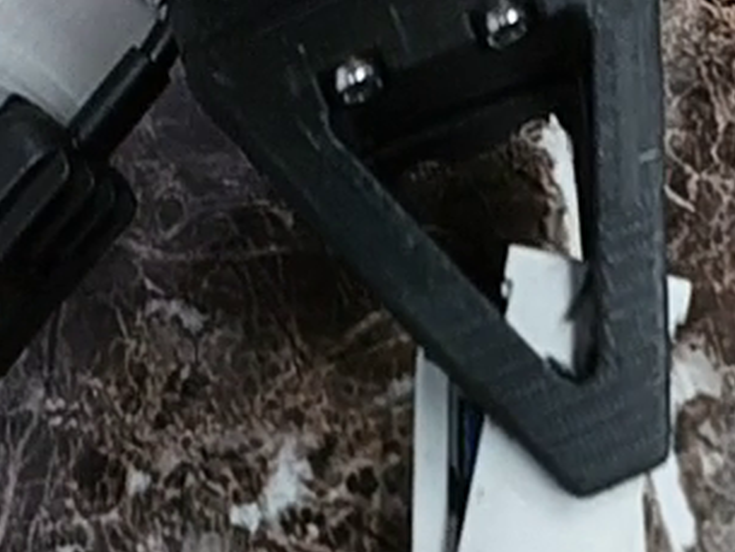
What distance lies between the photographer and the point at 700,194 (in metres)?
0.168

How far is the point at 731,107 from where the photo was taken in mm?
181

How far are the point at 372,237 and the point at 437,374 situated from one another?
0.119 feet

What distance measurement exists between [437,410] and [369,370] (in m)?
0.032

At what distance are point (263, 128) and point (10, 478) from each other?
10.3 cm

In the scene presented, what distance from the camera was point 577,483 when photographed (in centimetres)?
10.4

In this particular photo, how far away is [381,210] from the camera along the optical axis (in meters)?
0.107

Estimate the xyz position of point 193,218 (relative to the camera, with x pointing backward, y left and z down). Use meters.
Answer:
(-0.190, 0.040, -0.014)

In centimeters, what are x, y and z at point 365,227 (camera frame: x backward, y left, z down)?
(-10.7, 0.0, -0.6)

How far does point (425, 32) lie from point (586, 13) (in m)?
0.021

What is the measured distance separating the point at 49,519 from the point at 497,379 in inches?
4.02

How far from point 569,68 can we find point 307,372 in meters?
0.078

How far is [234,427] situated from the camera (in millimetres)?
158

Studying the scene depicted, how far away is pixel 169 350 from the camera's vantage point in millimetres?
171

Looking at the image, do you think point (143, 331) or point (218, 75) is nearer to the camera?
point (218, 75)

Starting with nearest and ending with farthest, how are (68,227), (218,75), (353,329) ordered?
(218,75) < (68,227) < (353,329)

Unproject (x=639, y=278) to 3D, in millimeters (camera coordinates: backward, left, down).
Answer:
(-104, -35, 0)

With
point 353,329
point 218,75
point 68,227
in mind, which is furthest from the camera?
point 353,329

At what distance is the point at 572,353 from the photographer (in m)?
0.111

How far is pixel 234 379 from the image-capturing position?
0.164 m

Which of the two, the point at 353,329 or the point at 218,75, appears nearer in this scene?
the point at 218,75

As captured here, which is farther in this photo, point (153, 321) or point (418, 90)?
point (153, 321)

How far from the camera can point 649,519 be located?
0.437ft
